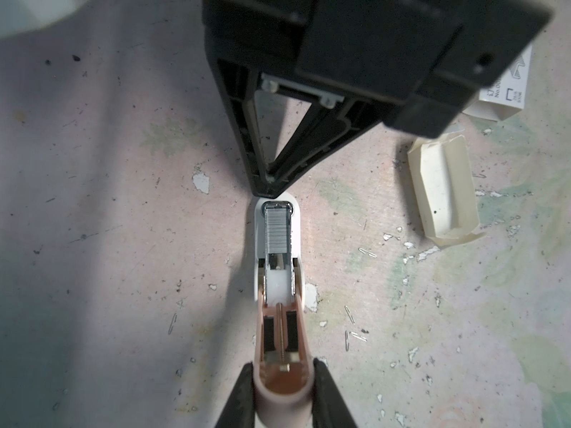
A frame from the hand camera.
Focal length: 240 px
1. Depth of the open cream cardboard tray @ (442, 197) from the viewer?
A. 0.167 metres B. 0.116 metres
A.
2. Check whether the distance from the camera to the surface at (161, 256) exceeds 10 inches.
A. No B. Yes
A.
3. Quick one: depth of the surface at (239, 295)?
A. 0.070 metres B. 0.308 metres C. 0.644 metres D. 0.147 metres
D.
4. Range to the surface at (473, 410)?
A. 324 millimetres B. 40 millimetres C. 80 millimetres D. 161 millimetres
D.
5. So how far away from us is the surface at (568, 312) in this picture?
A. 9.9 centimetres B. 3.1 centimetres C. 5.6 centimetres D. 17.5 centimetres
D.
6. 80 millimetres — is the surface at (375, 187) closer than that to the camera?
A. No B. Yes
A.
